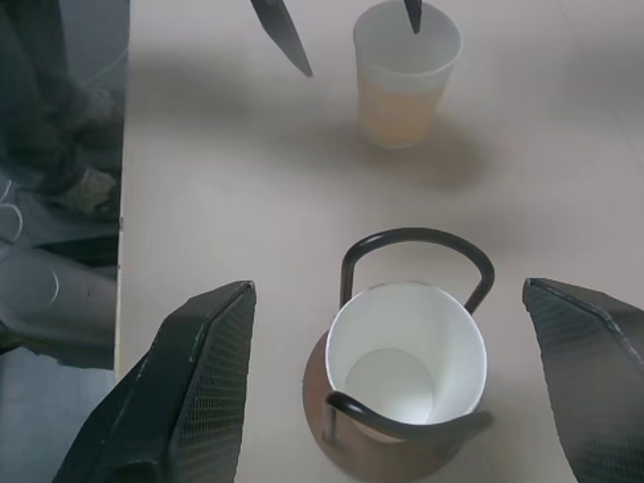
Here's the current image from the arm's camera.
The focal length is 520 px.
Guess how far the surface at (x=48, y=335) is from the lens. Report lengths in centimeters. approx. 46 centimeters
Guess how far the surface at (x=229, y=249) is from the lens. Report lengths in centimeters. approx. 36 centimeters
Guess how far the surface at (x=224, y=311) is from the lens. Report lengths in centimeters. approx. 8 centimeters
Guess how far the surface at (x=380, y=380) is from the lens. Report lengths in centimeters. approx. 32 centimeters
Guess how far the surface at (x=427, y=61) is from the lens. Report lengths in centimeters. approx. 36 centimeters
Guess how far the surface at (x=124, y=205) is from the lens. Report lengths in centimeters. approx. 37 centimeters
